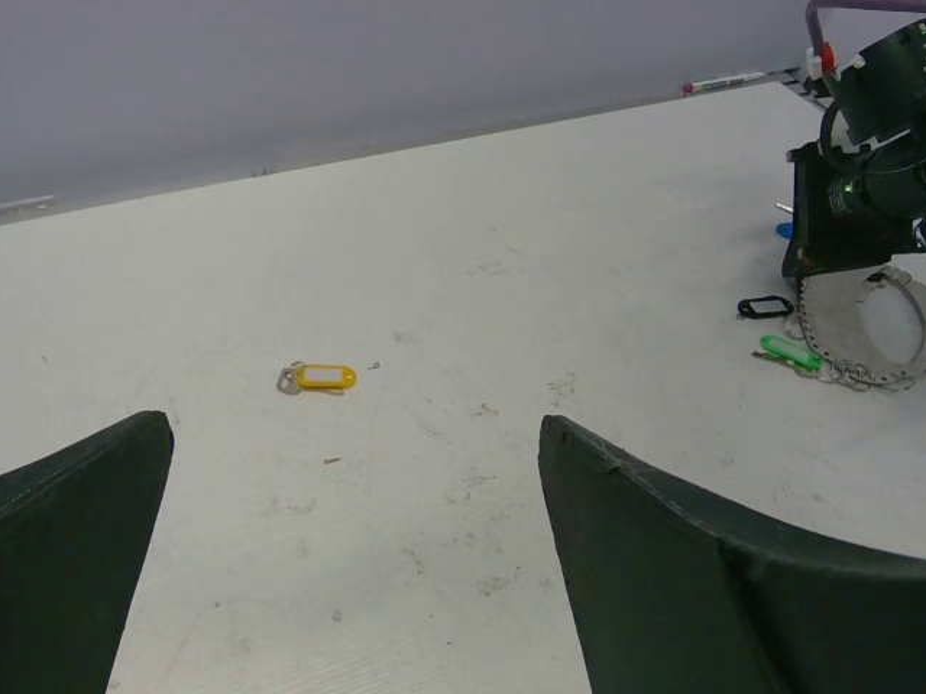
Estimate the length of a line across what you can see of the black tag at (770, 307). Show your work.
Real size ≈ 5.1 cm
Edges: (737, 307), (793, 307)
Size in the image = 793 − 737 = 56 px
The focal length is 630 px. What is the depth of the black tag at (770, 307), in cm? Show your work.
Depth = focal length × real size / size in the image = 630 × 5.1 / 56 = 57.4 cm
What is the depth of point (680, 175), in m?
0.676
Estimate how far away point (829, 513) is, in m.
0.432
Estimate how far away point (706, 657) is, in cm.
7.3
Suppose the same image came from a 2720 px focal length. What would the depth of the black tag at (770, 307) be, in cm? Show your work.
Depth = focal length × real size / size in the image = 2720 × 5.1 / 56 = 247.7 cm
